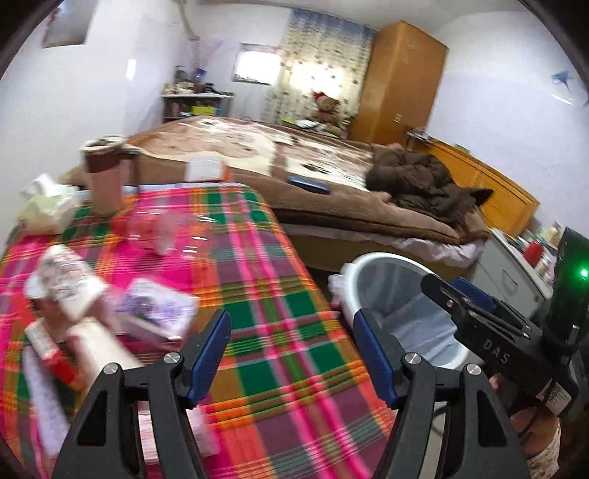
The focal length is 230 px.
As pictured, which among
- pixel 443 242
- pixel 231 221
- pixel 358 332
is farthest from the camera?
pixel 443 242

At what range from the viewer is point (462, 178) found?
1.164 metres

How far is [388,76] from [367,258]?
6.617 feet

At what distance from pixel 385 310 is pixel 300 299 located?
26.8 centimetres

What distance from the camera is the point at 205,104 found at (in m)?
1.925

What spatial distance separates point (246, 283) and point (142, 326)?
0.139 meters

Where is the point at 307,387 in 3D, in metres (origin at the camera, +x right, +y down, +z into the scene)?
(0.016, 0.124, 0.188)

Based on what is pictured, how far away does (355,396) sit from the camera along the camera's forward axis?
18.7 cm

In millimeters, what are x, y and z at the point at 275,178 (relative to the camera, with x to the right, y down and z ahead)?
(-50, -257, 728)

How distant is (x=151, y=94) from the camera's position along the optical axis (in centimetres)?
144.2

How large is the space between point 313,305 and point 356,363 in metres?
0.088

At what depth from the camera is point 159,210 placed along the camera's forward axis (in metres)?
0.351

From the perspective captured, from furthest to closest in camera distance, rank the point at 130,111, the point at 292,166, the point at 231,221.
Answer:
the point at 130,111 → the point at 292,166 → the point at 231,221

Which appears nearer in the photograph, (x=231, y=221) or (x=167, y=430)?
(x=167, y=430)

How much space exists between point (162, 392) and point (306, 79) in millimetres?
2785

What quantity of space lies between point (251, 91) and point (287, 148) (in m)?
1.649

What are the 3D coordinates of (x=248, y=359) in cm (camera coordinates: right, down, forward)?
(-4.1, 10.1, 20.1)

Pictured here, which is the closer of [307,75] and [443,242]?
[443,242]

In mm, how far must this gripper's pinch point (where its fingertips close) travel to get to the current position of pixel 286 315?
126

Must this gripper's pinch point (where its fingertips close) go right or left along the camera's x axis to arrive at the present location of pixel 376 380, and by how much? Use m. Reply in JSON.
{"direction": "right", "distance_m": 0.035}

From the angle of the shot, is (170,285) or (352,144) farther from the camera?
(352,144)

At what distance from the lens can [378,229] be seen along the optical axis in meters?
0.673

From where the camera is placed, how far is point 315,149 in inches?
49.83

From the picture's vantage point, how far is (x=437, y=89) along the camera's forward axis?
1.390m

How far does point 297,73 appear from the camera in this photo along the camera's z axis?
1924 mm

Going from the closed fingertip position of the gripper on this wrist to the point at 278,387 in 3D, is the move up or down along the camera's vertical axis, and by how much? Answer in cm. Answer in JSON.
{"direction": "down", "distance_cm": 8.6}

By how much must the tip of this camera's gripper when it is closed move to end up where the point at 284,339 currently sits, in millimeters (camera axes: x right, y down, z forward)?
(-7, 53, 97)
